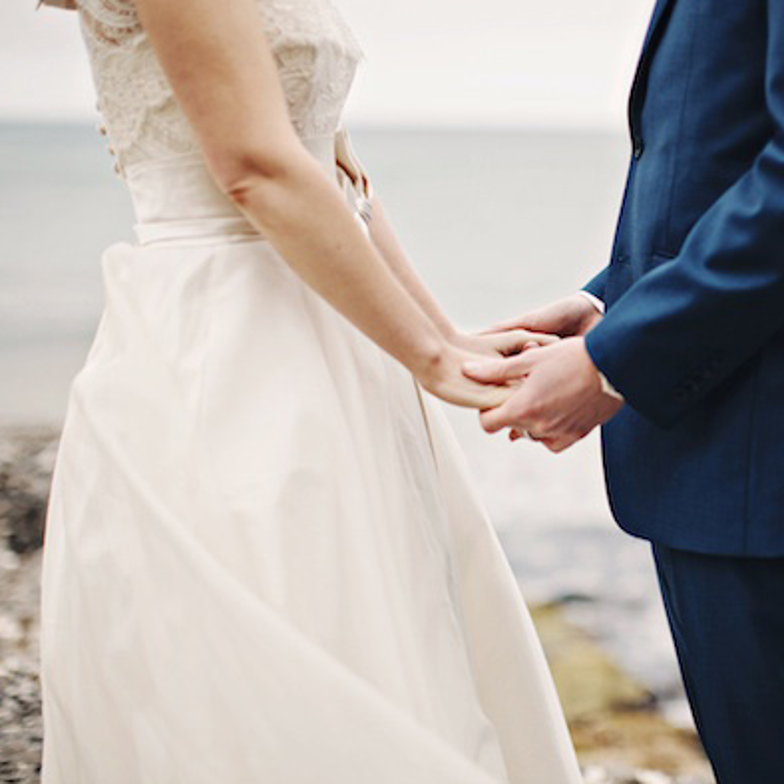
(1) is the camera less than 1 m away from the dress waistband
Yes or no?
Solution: no
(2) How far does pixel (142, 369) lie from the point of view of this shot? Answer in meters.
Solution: about 1.64 m
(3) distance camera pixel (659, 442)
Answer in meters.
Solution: about 1.63 m
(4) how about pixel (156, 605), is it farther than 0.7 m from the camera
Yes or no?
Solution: yes
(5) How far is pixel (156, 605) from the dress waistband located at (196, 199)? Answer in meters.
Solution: about 0.40 m
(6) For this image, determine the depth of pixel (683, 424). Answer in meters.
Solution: about 1.61 m
